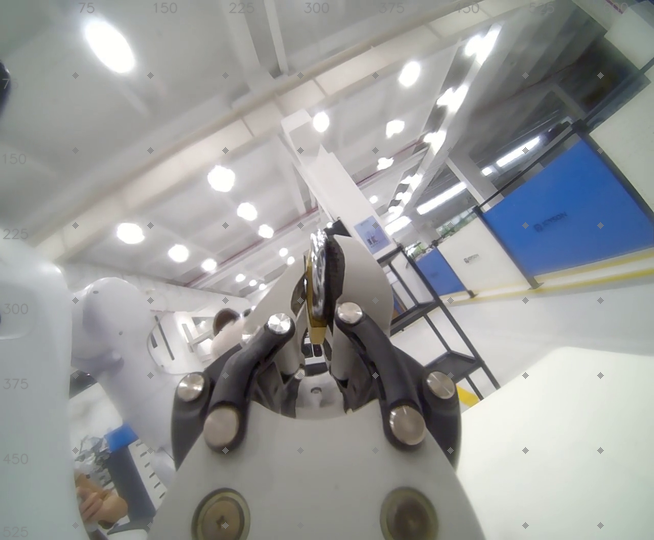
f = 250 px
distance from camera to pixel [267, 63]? roughly 2.94 m
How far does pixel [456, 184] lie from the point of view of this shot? roughly 6.41 m
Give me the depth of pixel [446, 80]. roughly 4.29 m
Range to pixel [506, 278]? roughly 3.05 m
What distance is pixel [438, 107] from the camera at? roughly 4.87 m
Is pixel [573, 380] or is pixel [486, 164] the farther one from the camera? pixel [486, 164]
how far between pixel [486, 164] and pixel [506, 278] roughly 4.20 m
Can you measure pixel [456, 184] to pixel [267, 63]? roughly 5.43 m
